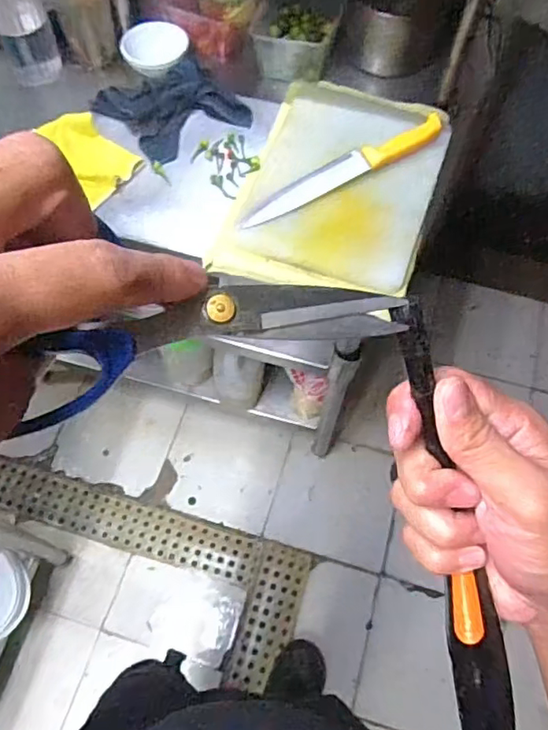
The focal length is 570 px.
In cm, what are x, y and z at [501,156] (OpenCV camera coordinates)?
(67.9, -62.5, 169.8)

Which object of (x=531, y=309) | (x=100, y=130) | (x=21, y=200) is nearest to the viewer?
(x=21, y=200)

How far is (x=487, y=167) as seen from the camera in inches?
68.82

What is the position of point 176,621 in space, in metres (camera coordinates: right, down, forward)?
(-0.226, 0.597, 1.319)

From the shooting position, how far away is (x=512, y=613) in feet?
0.873

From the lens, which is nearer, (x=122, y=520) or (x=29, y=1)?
(x=29, y=1)

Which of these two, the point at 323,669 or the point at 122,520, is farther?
the point at 122,520

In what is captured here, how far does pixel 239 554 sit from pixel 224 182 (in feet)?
3.072

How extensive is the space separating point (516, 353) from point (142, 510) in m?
1.223

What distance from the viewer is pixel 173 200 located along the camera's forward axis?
76.3cm

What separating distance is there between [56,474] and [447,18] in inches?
51.67

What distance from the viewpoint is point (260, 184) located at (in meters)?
0.773

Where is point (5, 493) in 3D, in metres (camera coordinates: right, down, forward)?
(-0.665, 0.319, 1.408)

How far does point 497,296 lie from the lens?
1759 mm

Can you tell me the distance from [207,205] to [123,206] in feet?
0.363

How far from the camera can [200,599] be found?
4.401ft

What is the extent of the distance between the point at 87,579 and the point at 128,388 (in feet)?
1.600

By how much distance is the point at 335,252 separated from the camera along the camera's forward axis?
2.373ft

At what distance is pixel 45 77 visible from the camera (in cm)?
85.6

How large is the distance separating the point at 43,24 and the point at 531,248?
1515 mm

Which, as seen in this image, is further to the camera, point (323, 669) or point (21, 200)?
point (323, 669)

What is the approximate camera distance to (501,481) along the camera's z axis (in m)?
0.233

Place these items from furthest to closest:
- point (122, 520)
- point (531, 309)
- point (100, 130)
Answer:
point (531, 309) > point (122, 520) > point (100, 130)
